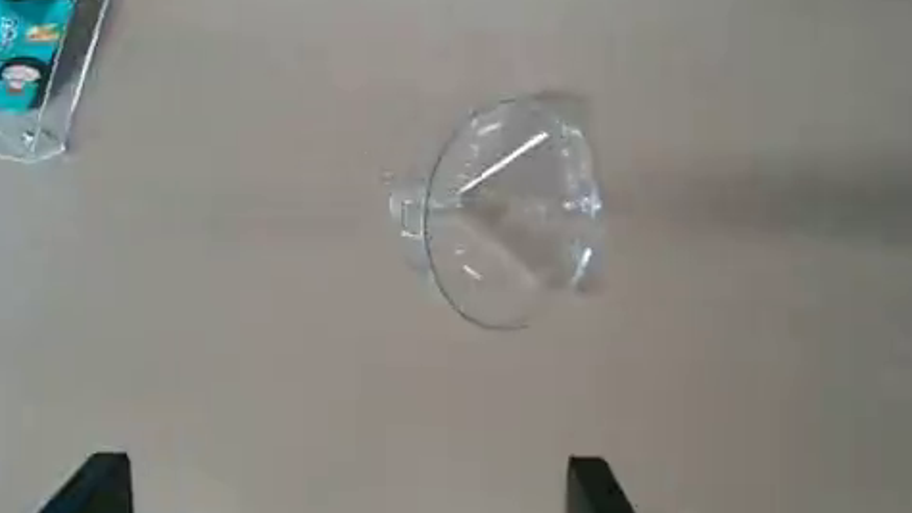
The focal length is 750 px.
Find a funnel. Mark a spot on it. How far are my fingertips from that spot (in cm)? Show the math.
Where the fingertips would meet: pixel (353, 467), depth ≈ 15.6 cm
Funnel: pixel (507, 210), depth ≈ 42.0 cm
Ahead = object depth - fingertip depth = 42.0 - 15.6 = 26.4 cm
Right of the fingertips ≈ 7.3 cm
Down from the fingertips ≈ -5.9 cm
Total distance = √(ahead² + right² + down²) = √(26.4² + 7.3² + (-5.9)²) = 28.0 cm
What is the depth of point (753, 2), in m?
0.338
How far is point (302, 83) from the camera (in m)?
0.446
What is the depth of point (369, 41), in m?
0.420
